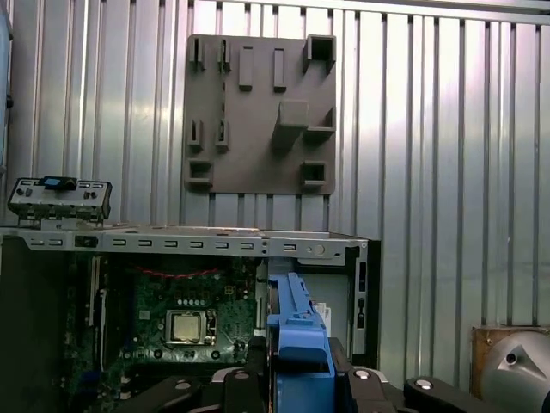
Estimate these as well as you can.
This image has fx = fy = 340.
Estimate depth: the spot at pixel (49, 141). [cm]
45.4
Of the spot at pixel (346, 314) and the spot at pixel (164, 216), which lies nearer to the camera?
spot at pixel (346, 314)
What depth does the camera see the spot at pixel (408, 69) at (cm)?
49.4
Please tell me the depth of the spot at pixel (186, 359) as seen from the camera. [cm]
44.3
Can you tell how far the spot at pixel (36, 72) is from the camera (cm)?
45.5
